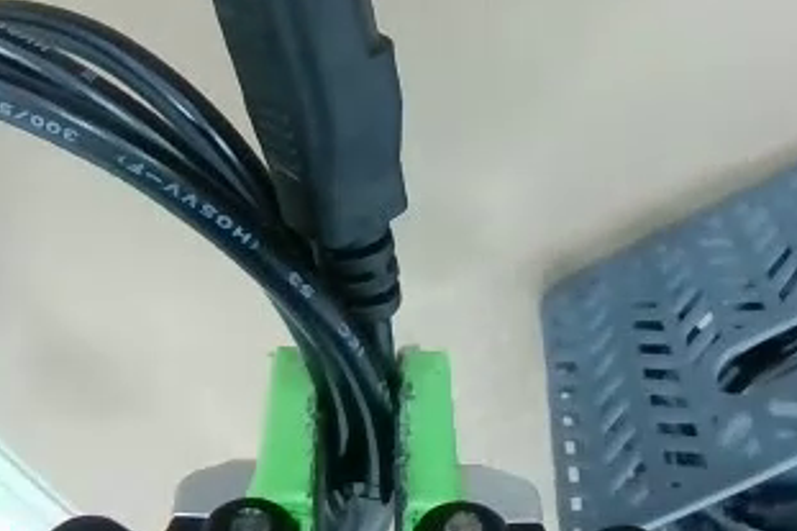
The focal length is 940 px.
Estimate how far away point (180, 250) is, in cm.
33.4
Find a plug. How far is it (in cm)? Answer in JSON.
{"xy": [301, 80], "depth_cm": 10.9}
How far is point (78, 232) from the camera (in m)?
0.33
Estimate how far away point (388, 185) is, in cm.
12.1
